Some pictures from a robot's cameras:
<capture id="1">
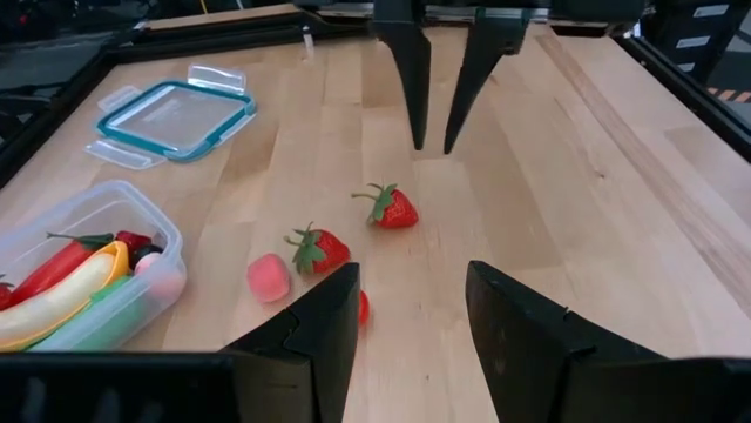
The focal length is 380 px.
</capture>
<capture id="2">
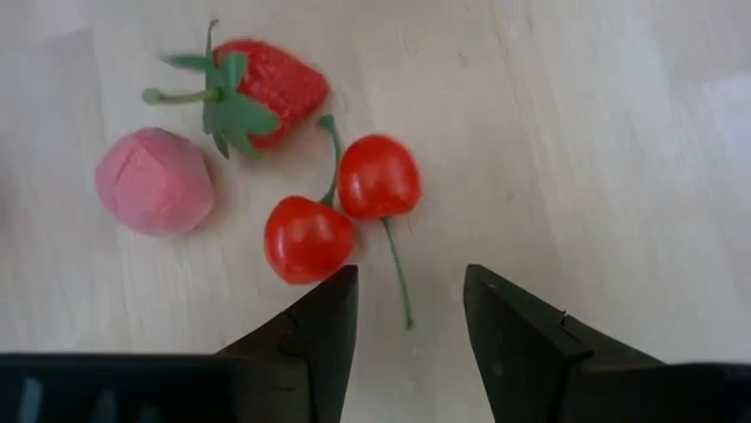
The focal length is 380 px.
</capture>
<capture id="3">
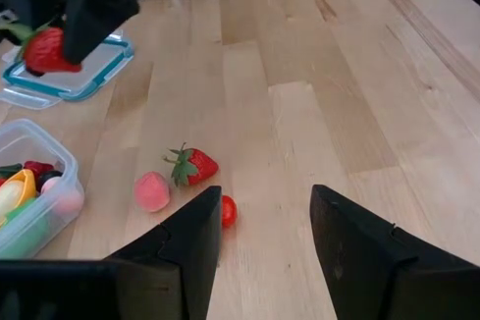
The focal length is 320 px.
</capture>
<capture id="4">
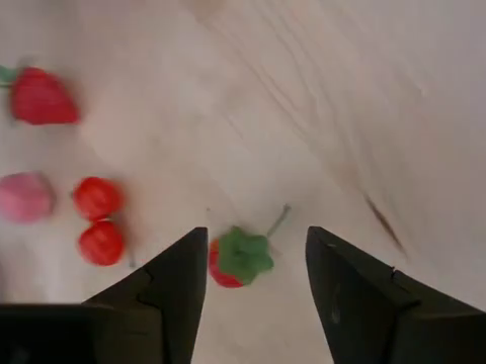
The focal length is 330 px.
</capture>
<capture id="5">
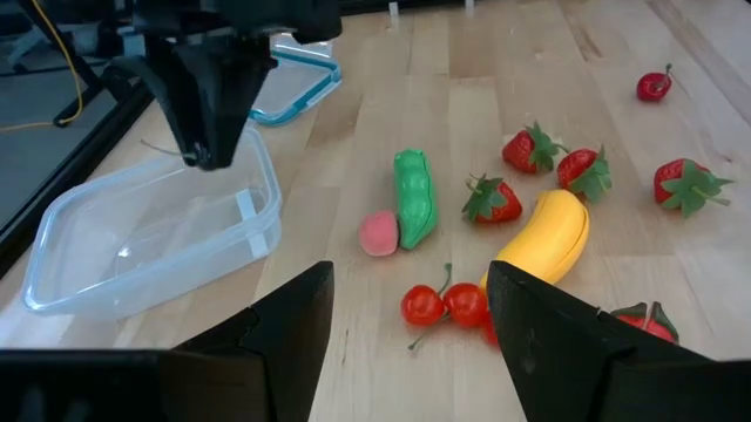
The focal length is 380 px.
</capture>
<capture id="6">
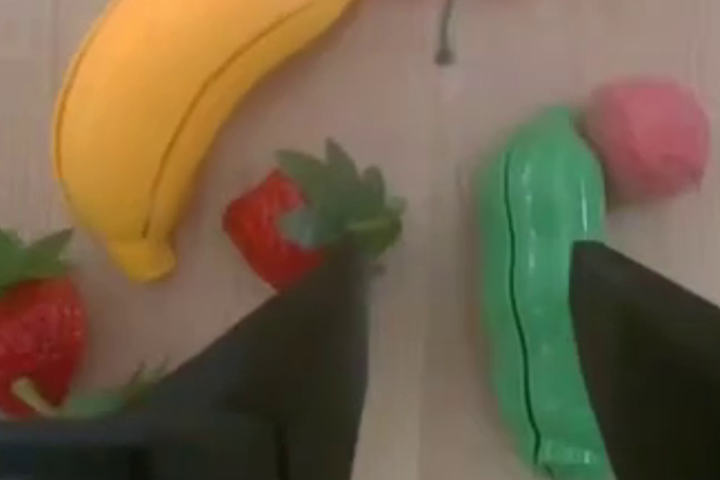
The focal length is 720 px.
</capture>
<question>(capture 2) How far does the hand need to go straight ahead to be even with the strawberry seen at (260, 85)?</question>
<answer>0.011 m</answer>
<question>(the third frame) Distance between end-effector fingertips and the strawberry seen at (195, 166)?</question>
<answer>0.162 m</answer>
